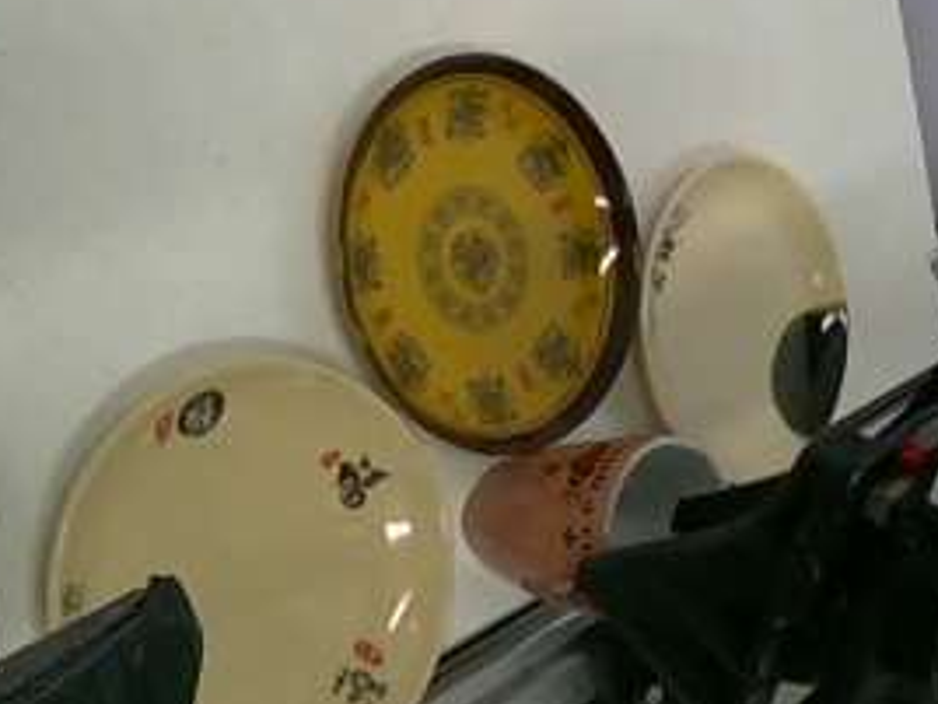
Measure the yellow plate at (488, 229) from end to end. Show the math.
Real span ≈ 14.9 cm
Edges: (488, 57), (488, 450)
Apparent span = 450 - 57 = 393 px
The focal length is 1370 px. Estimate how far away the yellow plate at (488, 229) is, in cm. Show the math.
Depth = focal length * real span / apparent span = 1370 * 14.9 / 393 = 51.9 cm
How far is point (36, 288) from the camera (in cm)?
41.1
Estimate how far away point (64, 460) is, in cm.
41.9
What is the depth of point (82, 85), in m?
0.420
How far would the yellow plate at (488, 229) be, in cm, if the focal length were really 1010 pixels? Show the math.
Depth = focal length * real span / apparent span = 1010 * 14.9 / 393 = 38.3 cm
